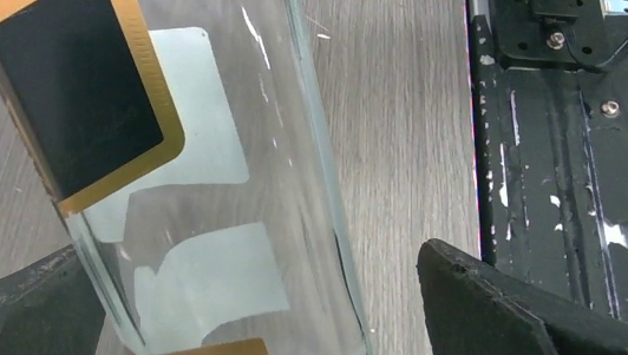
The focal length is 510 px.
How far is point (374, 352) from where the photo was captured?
261 mm

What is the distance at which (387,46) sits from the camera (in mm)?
347

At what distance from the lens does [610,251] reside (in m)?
0.288

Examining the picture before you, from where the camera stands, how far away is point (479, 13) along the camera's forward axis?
1.187 ft

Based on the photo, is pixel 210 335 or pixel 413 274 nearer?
pixel 210 335

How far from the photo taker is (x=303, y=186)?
0.325 ft

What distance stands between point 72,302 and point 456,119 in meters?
0.262

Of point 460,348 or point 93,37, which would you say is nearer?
point 93,37

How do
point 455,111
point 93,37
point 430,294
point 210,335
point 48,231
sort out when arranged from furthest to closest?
point 455,111
point 48,231
point 430,294
point 210,335
point 93,37

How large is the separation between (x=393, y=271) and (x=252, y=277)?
18.6 cm

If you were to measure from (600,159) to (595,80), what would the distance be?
2.25 inches

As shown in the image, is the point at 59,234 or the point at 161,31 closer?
the point at 161,31

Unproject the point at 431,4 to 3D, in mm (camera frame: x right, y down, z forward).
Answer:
(81, -121, 365)

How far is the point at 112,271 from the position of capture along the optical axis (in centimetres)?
10.7

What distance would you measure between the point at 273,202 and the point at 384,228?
0.652 ft

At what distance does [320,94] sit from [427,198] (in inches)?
3.67

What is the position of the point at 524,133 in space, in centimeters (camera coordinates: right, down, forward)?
(12.7, -2.6, 32.1)

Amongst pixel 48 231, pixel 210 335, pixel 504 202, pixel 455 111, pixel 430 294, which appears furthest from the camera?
pixel 455 111

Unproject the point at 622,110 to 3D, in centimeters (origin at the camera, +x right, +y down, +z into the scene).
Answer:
(18.9, -4.1, 32.9)

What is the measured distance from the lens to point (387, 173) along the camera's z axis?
306mm

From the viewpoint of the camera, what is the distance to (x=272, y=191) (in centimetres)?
9.9

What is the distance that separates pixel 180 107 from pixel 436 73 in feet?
0.896

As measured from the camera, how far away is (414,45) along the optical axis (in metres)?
0.348
